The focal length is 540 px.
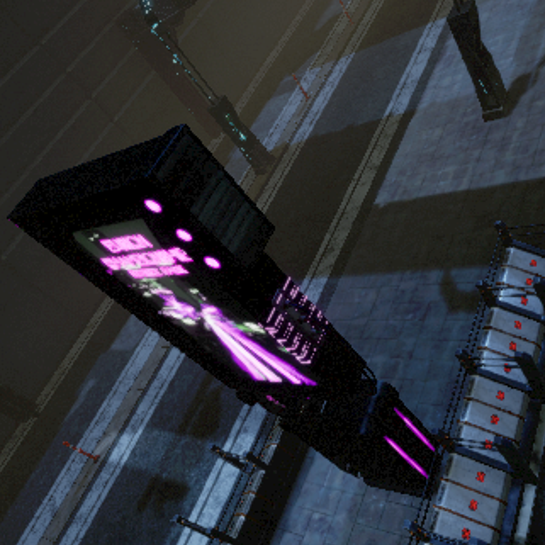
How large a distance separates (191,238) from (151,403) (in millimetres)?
9822

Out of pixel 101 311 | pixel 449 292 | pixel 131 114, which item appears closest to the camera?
pixel 449 292

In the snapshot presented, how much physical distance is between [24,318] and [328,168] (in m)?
9.89

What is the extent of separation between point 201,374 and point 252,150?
7430 mm

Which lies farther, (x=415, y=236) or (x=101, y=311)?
(x=101, y=311)

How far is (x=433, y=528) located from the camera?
6306 mm

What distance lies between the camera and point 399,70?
1659 cm

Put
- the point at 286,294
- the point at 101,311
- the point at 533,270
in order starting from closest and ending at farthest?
the point at 286,294 < the point at 533,270 < the point at 101,311

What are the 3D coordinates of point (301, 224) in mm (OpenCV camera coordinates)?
(833, -1170, 14280)

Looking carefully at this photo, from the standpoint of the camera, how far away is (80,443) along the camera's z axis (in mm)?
13861

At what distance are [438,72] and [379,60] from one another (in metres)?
3.23

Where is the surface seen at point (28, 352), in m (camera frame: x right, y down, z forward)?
(-7.06, 2.46, 16.95)

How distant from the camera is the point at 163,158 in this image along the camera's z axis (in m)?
3.84

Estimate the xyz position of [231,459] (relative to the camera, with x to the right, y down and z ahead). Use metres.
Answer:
(-0.66, 3.22, 9.19)

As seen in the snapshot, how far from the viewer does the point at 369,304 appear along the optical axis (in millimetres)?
10769

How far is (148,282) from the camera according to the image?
5513 mm

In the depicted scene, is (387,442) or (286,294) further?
(387,442)

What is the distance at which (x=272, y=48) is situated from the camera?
2520 cm

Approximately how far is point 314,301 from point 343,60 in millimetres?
11221

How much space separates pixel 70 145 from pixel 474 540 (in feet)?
54.6

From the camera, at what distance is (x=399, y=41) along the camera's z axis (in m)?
17.9

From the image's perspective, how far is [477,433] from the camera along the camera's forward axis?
689cm

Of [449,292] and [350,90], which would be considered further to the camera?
[350,90]
